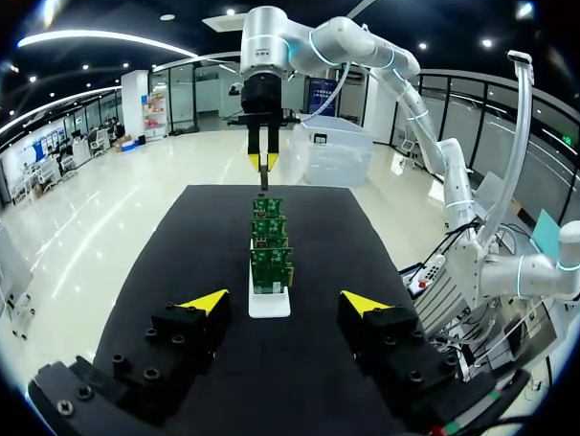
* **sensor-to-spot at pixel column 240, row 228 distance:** 22.5 in
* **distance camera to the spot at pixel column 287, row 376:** 10.1 in
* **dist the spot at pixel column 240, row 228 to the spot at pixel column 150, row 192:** 96.8 in
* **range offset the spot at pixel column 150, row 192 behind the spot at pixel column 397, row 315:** 86.0 in
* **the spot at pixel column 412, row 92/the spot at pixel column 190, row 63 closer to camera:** The spot at pixel column 412, row 92
